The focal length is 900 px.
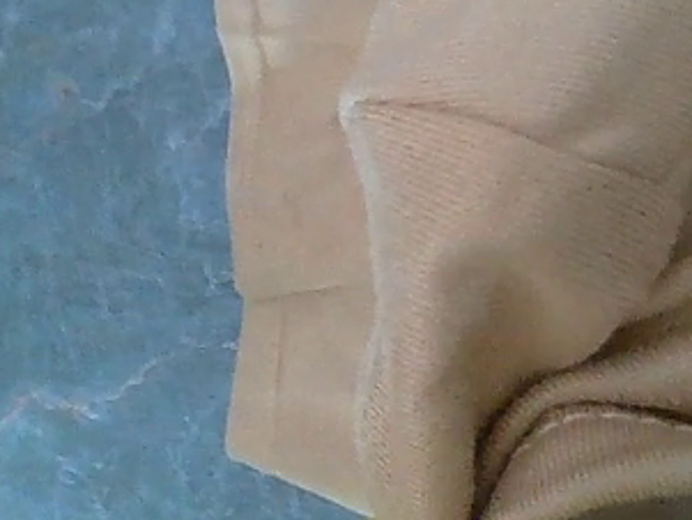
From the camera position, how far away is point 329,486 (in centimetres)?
33.5

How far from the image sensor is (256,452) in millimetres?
358

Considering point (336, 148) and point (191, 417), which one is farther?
point (191, 417)

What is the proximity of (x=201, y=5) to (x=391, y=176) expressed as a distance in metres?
0.29

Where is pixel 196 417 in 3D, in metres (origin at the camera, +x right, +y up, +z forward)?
(-0.061, -0.065, 0.388)

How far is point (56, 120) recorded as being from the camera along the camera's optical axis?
0.43 metres

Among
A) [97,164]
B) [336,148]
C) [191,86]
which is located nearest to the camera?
[336,148]

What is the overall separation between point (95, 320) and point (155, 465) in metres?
0.07

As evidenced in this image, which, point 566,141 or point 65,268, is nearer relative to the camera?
point 566,141

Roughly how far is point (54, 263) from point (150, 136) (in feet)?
0.32

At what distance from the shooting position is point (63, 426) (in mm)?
457

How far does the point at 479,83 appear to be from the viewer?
85 mm

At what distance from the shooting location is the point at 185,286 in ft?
1.25

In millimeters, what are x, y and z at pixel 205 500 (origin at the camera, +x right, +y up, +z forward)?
(-57, -101, 391)

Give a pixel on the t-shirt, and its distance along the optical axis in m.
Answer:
(640,125), 0.083 m

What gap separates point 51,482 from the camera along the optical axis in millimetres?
469

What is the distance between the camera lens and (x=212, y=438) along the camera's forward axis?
15.08 inches

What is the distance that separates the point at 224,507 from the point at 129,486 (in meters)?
0.06
